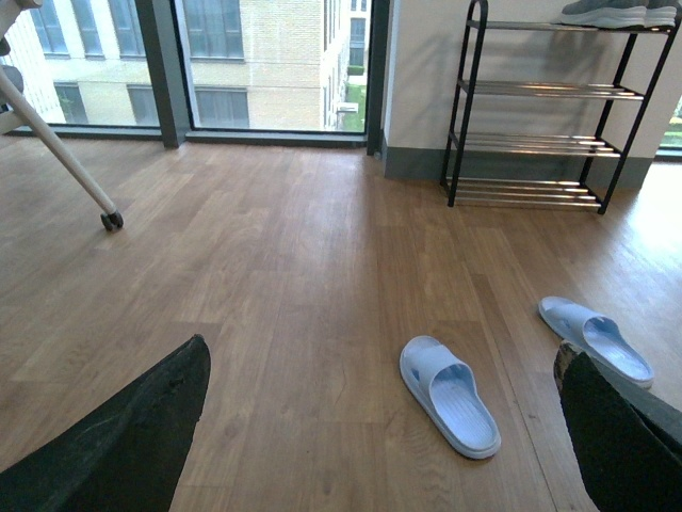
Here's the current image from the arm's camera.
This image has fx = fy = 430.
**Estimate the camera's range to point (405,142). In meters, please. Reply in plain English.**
1.41 m from the camera.

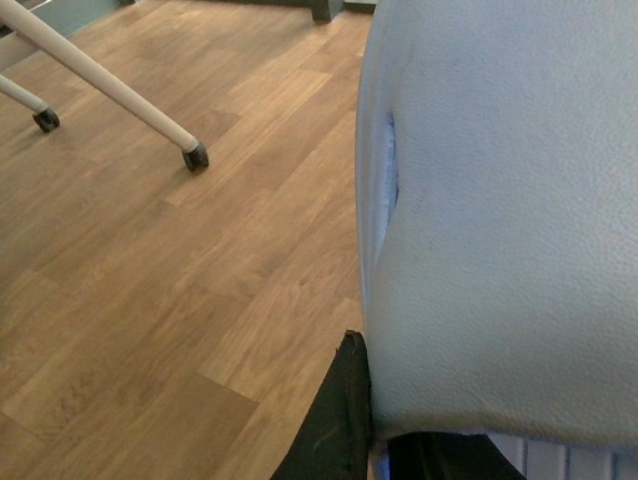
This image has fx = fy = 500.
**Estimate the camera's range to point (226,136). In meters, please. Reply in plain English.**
1.08 m from the camera.

